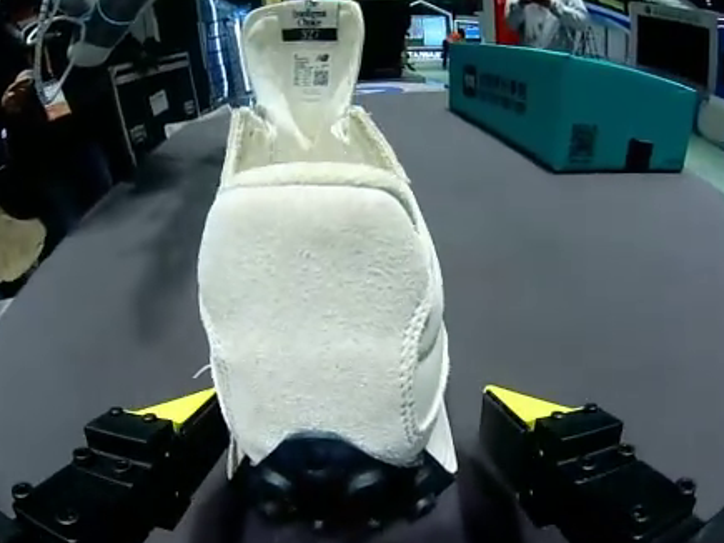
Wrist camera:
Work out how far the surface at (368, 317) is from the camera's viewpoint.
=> roughly 6 cm
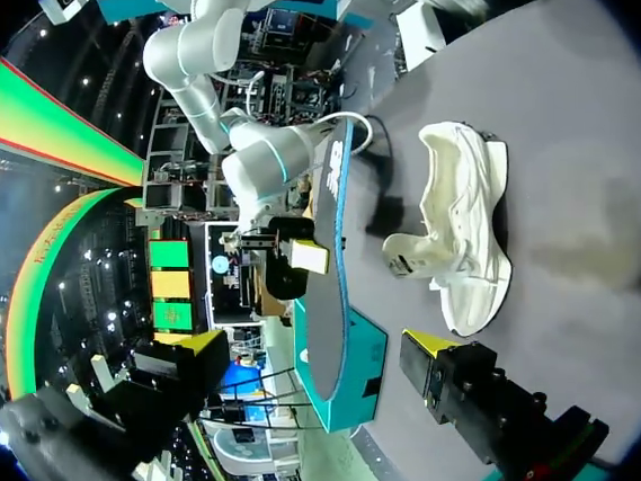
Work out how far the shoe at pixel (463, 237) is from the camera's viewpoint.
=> roughly 23 cm
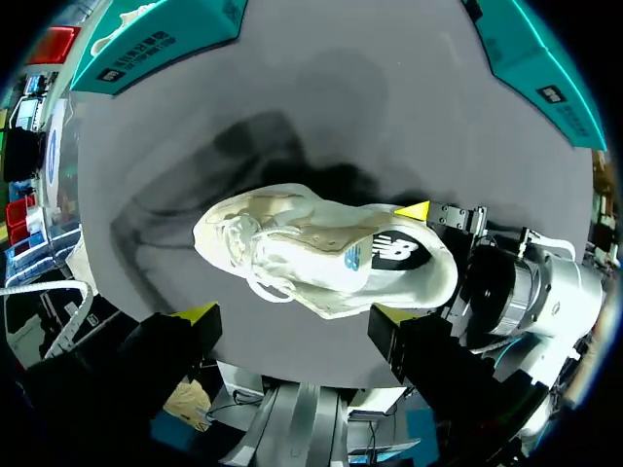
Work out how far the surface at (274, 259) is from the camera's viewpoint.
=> roughly 19 cm
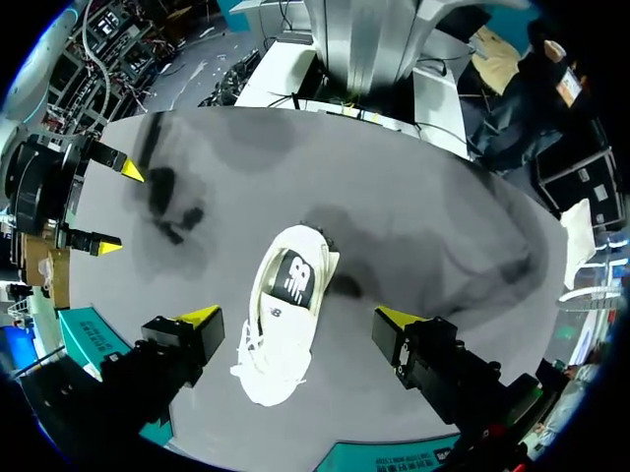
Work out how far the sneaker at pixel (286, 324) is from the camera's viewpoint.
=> roughly 22 cm
